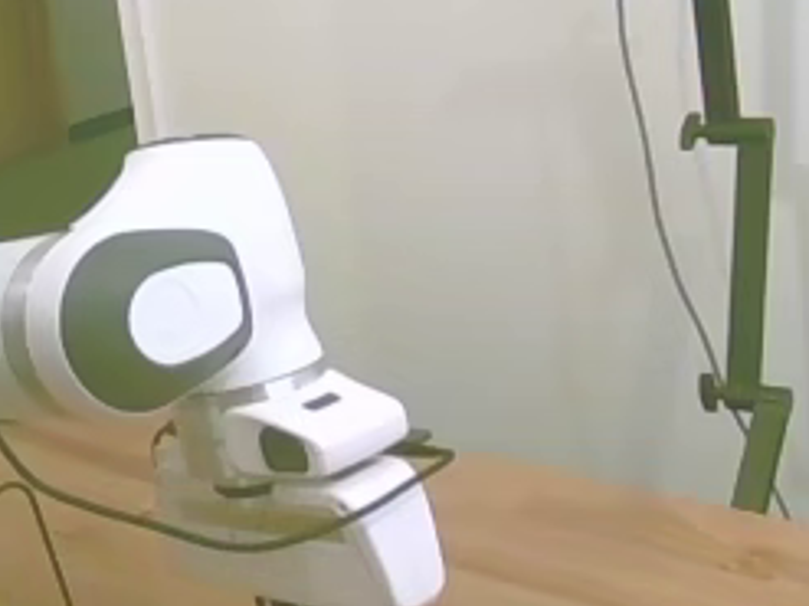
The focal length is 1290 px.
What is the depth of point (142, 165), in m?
0.655
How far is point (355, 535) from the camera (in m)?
0.633
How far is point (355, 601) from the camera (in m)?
0.646
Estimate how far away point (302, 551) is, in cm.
67.0
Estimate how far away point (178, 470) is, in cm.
74.2
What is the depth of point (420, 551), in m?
0.631
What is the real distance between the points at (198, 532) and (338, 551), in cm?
11.9
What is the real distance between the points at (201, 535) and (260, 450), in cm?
11.5
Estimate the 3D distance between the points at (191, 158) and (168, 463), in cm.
19.8
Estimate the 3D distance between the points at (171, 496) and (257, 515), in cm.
7.4
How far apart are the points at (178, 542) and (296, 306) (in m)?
0.178
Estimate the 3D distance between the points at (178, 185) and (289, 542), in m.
0.197
